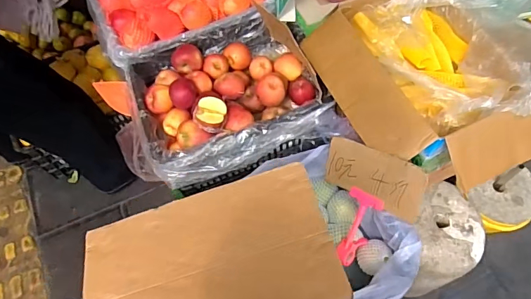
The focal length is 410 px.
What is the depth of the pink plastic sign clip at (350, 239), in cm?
93.5
